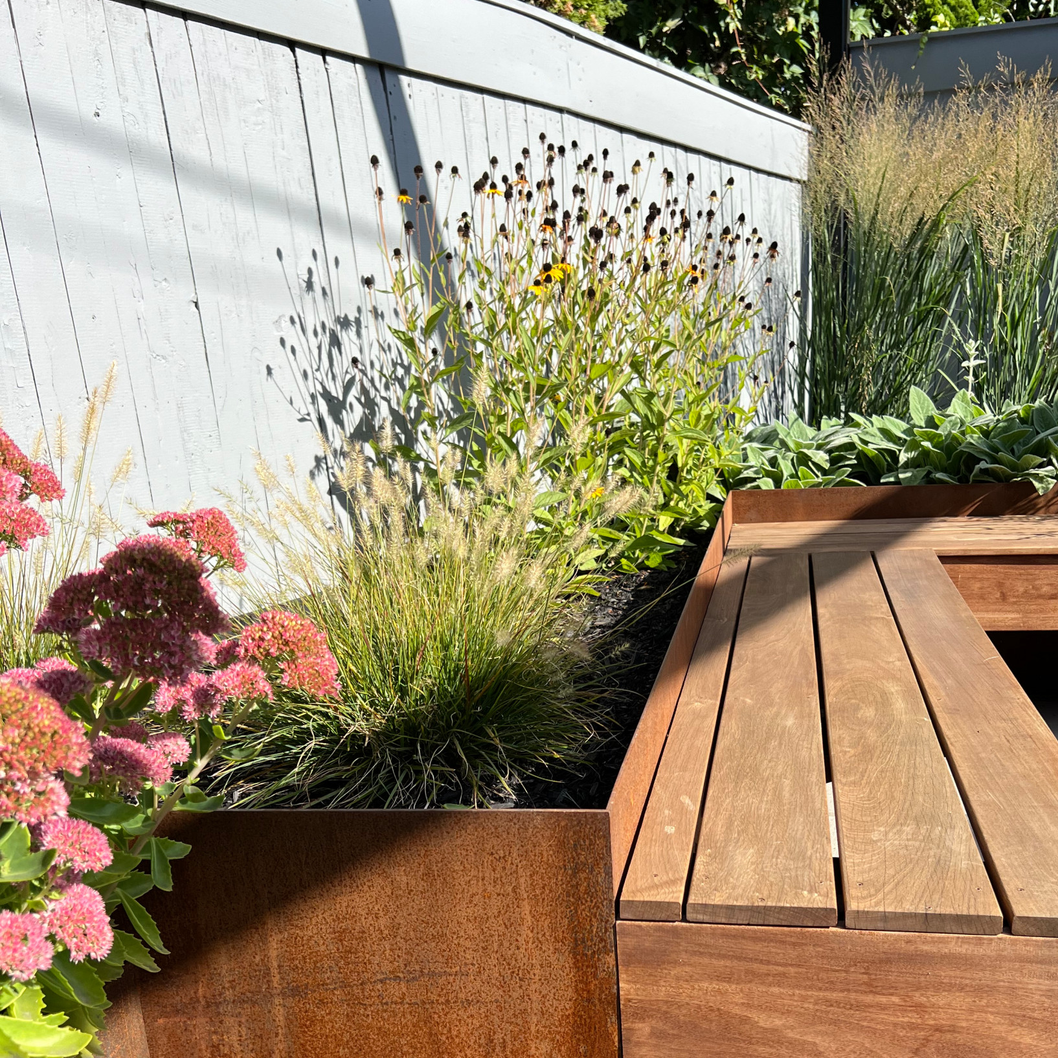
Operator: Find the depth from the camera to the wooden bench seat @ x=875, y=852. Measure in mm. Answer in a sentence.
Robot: The distance between the lens and the wooden bench seat @ x=875, y=852 is 1655 millimetres.
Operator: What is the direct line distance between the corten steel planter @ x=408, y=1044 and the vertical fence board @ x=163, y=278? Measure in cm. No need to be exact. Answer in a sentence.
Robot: The straight-line distance between the corten steel planter @ x=408, y=1044 and the vertical fence board @ x=163, y=278 is 112 centimetres.
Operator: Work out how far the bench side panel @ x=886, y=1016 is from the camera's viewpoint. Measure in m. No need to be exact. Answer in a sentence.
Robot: The bench side panel @ x=886, y=1016 lies at roughly 1.55 metres from the camera.
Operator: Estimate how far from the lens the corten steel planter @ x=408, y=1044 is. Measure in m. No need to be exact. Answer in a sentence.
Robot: The corten steel planter @ x=408, y=1044 sits 1.63 metres from the camera.
